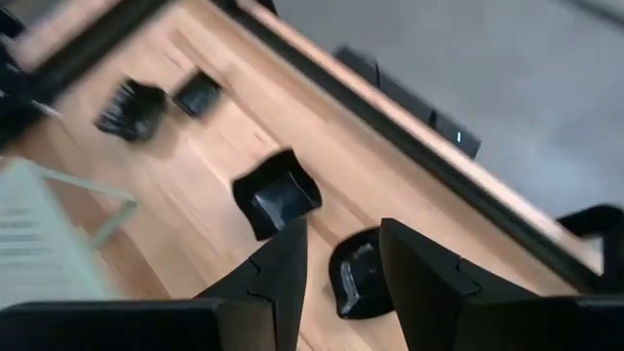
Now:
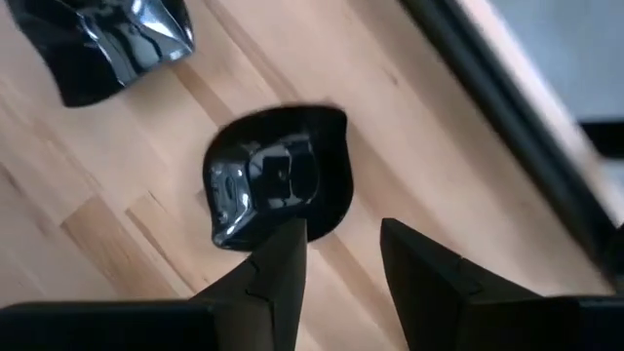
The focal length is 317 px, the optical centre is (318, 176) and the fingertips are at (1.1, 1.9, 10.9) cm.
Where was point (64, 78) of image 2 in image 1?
[252, 227]
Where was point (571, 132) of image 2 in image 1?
[552, 225]
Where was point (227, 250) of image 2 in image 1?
[345, 319]
